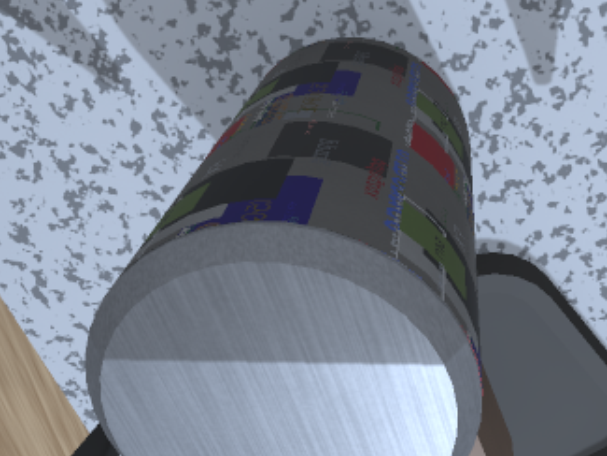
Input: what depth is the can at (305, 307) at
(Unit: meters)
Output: 0.117 m
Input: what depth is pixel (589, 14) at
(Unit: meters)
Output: 0.207 m
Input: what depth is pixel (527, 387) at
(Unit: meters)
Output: 0.259 m
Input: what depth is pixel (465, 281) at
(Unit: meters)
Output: 0.135 m
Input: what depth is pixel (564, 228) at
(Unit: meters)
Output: 0.235 m
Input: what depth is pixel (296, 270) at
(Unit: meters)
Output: 0.114 m
